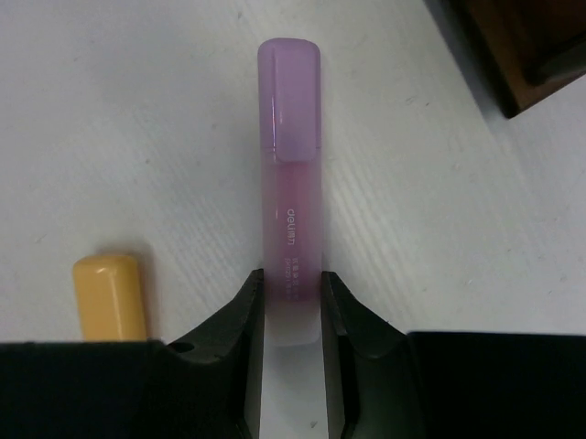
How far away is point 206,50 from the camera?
14.2 cm

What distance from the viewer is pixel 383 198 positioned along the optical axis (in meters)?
0.151

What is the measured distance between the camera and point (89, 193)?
149 mm

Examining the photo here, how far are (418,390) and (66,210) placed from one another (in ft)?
0.515

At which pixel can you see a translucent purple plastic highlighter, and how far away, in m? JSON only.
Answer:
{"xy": [291, 183], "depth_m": 0.132}

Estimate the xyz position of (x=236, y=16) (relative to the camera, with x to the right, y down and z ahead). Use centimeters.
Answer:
(-2.4, -8.1, 14.1)

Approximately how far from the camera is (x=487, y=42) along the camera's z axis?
0.418ft

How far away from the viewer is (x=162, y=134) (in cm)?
14.6

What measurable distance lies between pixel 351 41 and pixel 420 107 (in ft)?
0.127

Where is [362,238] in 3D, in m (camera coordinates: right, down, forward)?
(0.027, 0.007, 0.153)

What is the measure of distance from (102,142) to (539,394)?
160mm

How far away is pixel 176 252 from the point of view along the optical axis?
0.152 meters

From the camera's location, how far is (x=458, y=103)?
147 millimetres

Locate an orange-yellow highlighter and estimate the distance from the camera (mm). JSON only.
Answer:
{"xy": [108, 294], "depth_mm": 138}

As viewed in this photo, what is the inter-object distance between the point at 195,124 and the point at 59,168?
2.33 inches

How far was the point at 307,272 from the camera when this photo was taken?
5.49 inches
